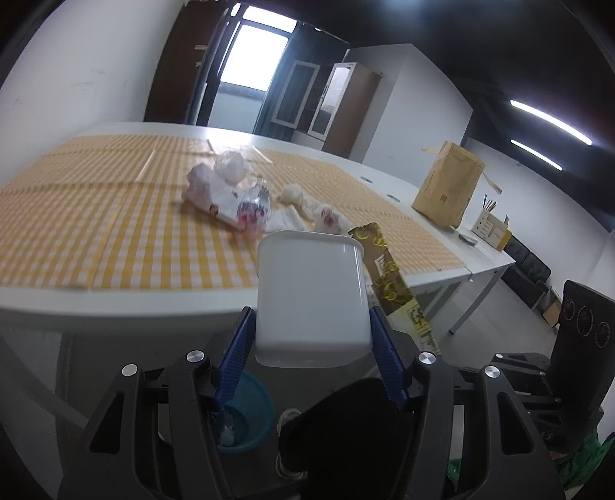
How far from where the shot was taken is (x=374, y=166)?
2.635 meters

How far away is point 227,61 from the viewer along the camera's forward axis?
7.766 ft

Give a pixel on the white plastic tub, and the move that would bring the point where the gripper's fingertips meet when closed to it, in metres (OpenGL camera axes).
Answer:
[309, 298], offset (0.000, 0.015, 0.023)

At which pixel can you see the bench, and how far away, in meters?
(115, 296), 0.157 meters

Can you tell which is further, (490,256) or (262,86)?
(262,86)

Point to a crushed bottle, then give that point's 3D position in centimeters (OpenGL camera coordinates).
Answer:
(256,206), at (-7.9, 7.1, -33.2)

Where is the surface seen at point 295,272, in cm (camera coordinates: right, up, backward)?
(-0.7, -0.8, -11.5)

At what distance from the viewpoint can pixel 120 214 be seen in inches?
9.75

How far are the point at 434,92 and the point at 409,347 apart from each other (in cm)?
344.4

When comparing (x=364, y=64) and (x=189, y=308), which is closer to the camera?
(x=189, y=308)

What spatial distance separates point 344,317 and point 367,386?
1.340 ft

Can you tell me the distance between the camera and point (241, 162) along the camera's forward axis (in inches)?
15.57

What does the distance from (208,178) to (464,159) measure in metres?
0.862

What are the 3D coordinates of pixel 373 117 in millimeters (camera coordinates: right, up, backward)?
(732, 1601, -2356)

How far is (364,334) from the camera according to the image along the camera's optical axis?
0.333 feet

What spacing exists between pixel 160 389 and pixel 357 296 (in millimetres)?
94

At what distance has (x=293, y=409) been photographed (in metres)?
0.741

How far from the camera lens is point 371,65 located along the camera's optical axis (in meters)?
2.284

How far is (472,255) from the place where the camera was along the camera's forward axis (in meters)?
0.711

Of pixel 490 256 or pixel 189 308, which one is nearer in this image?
pixel 189 308
